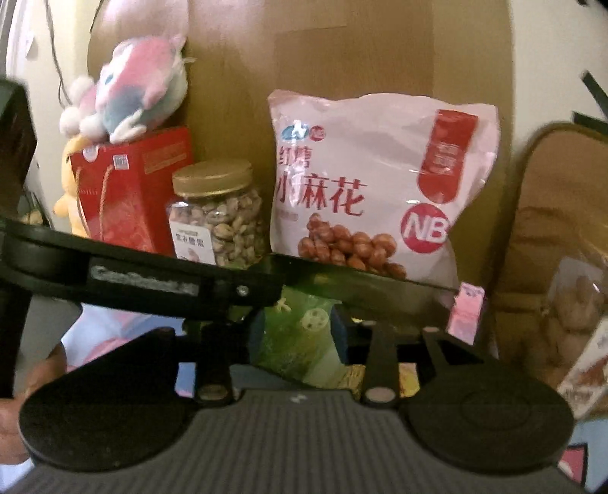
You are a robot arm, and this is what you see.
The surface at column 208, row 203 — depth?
About 267 mm.
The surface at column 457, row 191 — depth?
About 216 mm.
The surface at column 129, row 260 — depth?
About 66 mm.
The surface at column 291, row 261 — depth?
About 255 mm.
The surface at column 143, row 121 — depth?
About 284 mm.
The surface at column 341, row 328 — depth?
About 104 mm.
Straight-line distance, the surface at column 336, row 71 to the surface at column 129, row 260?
About 277 mm.
